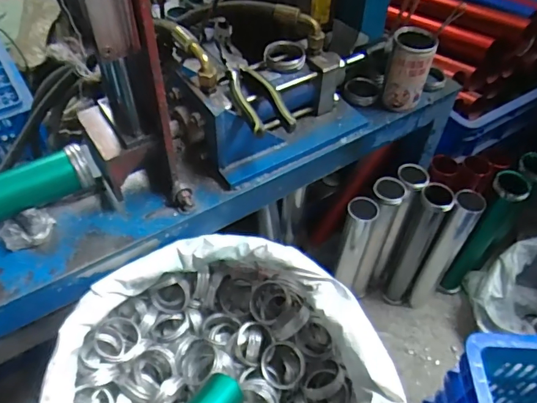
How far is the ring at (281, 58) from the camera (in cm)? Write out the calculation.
Edge pixels: (263, 57), (305, 57)
Actual size ≈ 6.2 cm
Size in pixels = 305 − 263 = 42 px
Focal length ≈ 460 px
Depth = focal length × actual size / size in pixels = 460 × 6.2 / 42 = 67.9 cm
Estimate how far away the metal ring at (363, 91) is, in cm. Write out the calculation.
Edge pixels: (342, 91), (379, 91)
Actual size ≈ 6.1 cm
Size in pixels = 379 − 342 = 37 px
Depth = focal length × actual size / size in pixels = 460 × 6.1 / 37 = 75.8 cm
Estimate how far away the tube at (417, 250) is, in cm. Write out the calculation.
Edge pixels: (445, 185), (384, 301)
Actual size ≈ 26.7 cm
Size in pixels = √((445 − 384)² + (301 − 185)²) = 131 px
Depth = focal length × actual size / size in pixels = 460 × 26.7 / 131 = 93.8 cm
